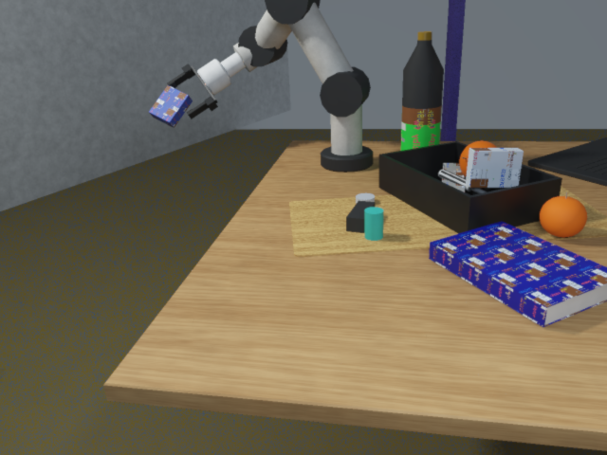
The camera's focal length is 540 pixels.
In terms of distance to the camera, between the book at x=524, y=271 and the box at x=171, y=106 the larger belongs to the box.
In terms of distance to the camera, between the screwdriver at x=457, y=180 and the point at x=499, y=142 the larger belongs to the point at x=499, y=142.
In terms of distance to the camera, between the point at x=432, y=193 and the point at x=503, y=345 the larger belongs to the point at x=432, y=193.
In terms of distance to the camera, between the point at x=454, y=255 and the point at x=539, y=306 the larger belongs to the point at x=454, y=255.
In terms of distance to the camera, between the point at x=384, y=262 and the point at x=538, y=158 the larger belongs to the point at x=538, y=158.
Measured in 3D, the distance from the screwdriver at x=457, y=180 to the point at x=454, y=255 is 28cm.
distance from the book at x=524, y=271 to the box at x=171, y=106 is roughly 98cm
A string stretched from the point at x=538, y=158 to the point at x=503, y=345 would measure 77cm.
